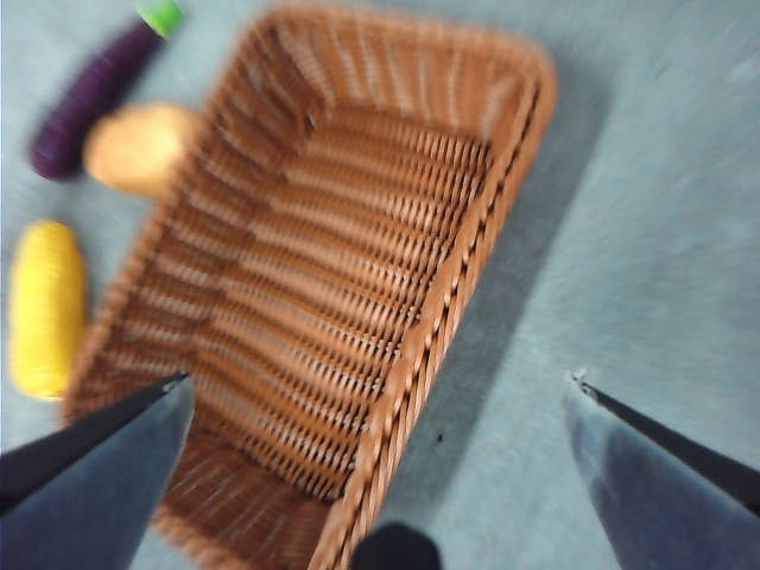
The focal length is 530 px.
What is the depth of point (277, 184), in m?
0.350
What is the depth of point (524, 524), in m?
0.271
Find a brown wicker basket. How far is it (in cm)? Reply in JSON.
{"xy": [306, 264], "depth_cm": 33.3}
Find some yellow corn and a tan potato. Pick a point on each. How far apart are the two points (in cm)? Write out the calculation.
Yellow corn: at (49, 278), depth ~ 36.3 cm
Tan potato: at (135, 145), depth ~ 35.2 cm
Gap across the image ~ 10.8 cm
Depth gap = 36.3 - 35.2 = 1.1 cm
Total distance = sqrt(gap across the image**2 + depth gap**2) = sqrt(10.8**2 + 1.1**2) = 10.9 cm
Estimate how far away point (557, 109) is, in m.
0.310
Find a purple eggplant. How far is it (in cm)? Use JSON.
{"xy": [107, 77], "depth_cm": 40.6}
